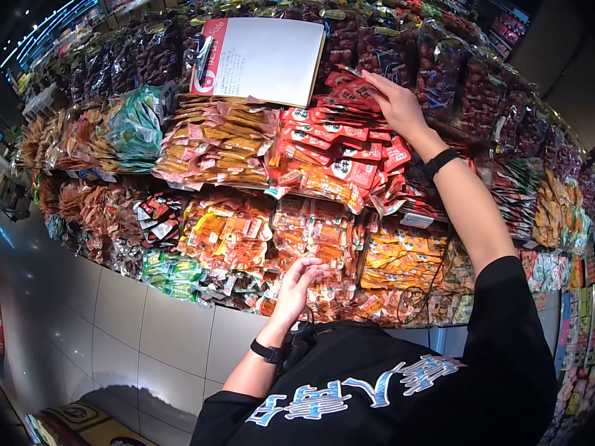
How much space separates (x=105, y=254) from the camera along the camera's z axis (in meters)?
0.901

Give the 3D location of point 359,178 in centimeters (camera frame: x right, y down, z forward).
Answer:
(12.9, -9.3, 46.0)

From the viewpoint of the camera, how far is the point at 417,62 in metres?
0.396

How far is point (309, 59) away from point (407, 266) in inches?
25.12

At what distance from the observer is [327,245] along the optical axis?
0.699 metres

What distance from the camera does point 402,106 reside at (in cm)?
32.9

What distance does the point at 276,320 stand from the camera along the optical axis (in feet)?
1.248

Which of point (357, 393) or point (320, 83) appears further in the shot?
point (320, 83)

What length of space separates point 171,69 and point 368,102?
0.539m

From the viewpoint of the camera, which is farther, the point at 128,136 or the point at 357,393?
the point at 128,136

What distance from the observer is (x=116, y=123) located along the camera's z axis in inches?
17.88

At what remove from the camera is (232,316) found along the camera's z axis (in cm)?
144.3

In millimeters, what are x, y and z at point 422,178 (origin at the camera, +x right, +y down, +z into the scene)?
(234, -83, 379)

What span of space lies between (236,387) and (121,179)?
0.796 metres

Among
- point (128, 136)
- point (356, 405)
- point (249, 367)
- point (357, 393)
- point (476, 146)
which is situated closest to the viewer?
point (356, 405)

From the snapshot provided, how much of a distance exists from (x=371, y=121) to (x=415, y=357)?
0.447 metres

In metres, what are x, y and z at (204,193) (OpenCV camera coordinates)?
(-0.296, -0.095, 0.687)

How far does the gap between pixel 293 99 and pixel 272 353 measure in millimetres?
514

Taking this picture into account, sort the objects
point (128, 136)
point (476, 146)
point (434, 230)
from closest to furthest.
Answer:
point (128, 136) → point (476, 146) → point (434, 230)

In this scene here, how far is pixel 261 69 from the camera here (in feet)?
1.372

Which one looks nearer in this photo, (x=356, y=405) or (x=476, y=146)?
(x=356, y=405)

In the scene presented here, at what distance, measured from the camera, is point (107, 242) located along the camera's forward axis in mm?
905

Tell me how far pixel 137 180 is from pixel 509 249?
1.033m
